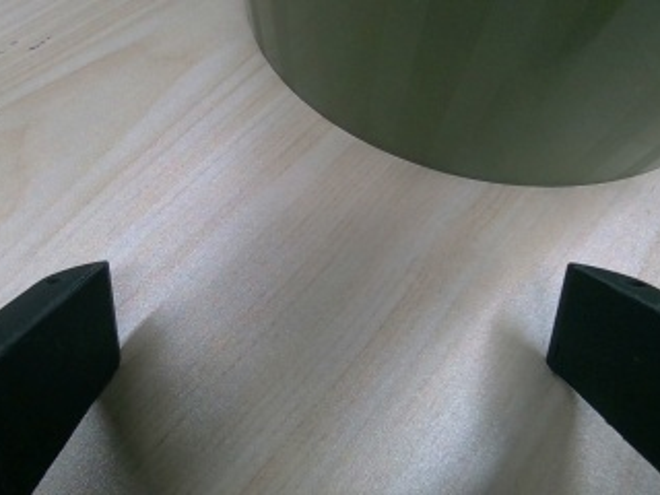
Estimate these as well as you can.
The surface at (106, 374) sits 8.0 centimetres from the camera.
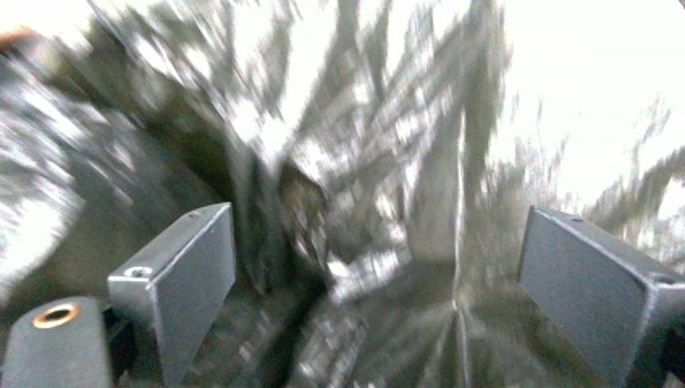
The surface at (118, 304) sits 6.2 centimetres from the camera.
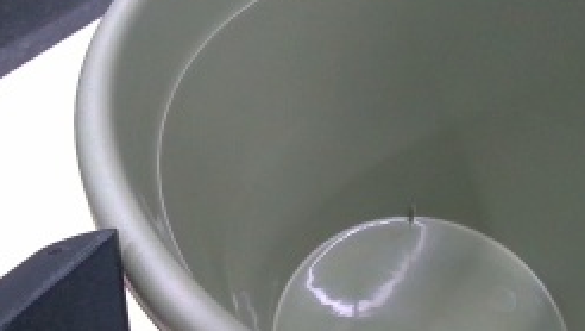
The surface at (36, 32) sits 171.7 centimetres from the camera.
